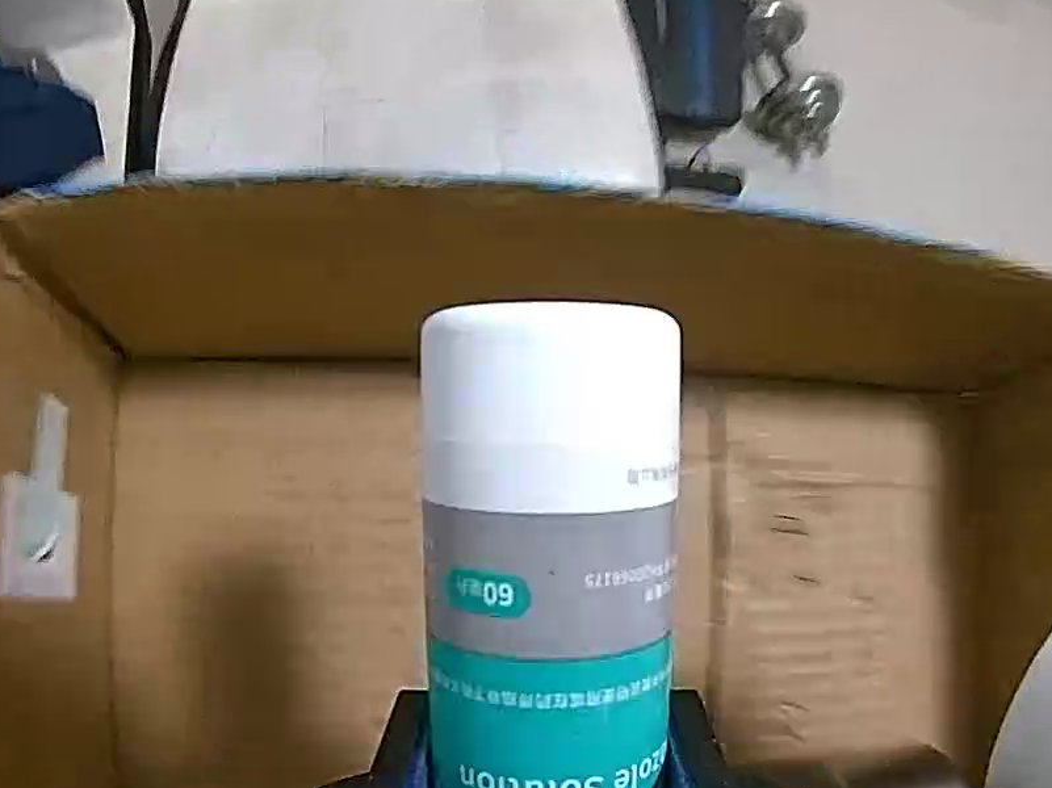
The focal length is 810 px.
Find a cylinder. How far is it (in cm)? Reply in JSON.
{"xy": [548, 406], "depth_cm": 9.0}
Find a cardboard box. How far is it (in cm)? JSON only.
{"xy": [927, 441], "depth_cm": 28.7}
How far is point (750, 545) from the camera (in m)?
0.27
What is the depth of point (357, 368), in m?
0.25
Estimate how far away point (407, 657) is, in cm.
24.3
